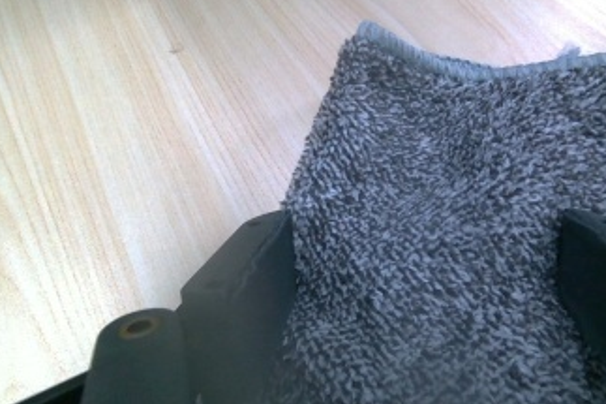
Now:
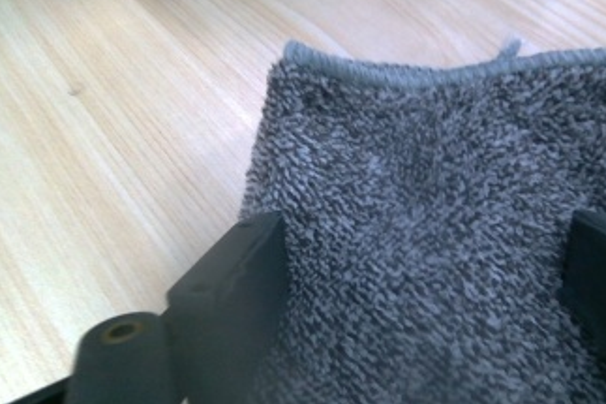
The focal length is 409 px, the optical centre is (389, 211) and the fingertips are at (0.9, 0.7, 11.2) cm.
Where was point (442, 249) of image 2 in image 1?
[479, 219]
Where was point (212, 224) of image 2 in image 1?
[273, 177]
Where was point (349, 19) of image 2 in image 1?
[426, 16]
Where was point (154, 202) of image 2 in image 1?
[226, 150]
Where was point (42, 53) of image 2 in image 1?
[153, 15]
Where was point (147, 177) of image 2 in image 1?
[222, 128]
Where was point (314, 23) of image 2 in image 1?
[393, 17]
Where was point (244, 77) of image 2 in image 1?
[322, 56]
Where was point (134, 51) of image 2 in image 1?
[230, 23]
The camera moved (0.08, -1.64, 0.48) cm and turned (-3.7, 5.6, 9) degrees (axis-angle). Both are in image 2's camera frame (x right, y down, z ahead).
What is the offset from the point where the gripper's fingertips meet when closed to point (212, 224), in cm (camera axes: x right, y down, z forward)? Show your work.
Match in image 1: (273, 177)
Lens distortion: small
Without the rotation = (273, 177) rotated by (3.7, -5.6, -9) degrees = (221, 171)
Disparity in y = 171 - 224 = -53 px
Pixels from centre = 171 - 211 = -40 px
Depth = (focal length * move down - pixels from centre * move ahead) / disparity = (409 * (-1.64) - (-40) * 0.48) / (-53) = (-670.76 - (-19.2)) / (-53) = -651.56 / (-53) = 12.3 cm
Right of the camera = (x - centre x) * depth / focal length = (212 - 389) * 12.3 / 409 = -5.3 cm
Down from the camera = (y - centre y) * depth / focal length = (224 - 211) * 12.3 / 409 = 0.4 cm
From the fingertips = (right, down, depth) - fingertips = (-5.3, 0.4, 12.3) - (0.9, 0.7, 11.2) = (-6.2, -0.3, 1.1) cm
Between the fingers? no
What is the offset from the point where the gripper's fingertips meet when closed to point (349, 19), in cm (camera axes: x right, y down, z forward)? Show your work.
Match in image 1: (426, 16)
Lens distortion: small
Without the rotation = (426, 16) rotated by (3.7, -5.6, -9) degrees = (353, -18)
Disparity in y = -18 - 19 = -37 px
Pixels from centre = -18 - 211 = -229 px
Depth = (focal length * move down - pixels from centre * move ahead) / disparity = (409 * (-1.64) - (-229) * 0.48) / (-37) = (-670.76 - (-109.92)) / (-37) = -560.84 / (-37) = 15.2 cm
Right of the camera = (x - centre x) * depth / focal length = (349 - 389) * 15.2 / 409 = -1.5 cm
Down from the camera = (y - centre y) * depth / focal length = (19 - 211) * 15.2 / 409 = -7.1 cm
From the fingertips = (right, down, depth) - fingertips = (-1.5, -7.1, 15.2) - (0.9, 0.7, 11.2) = (-2.4, -7.8, 4.0) cm
Between the fingers? no
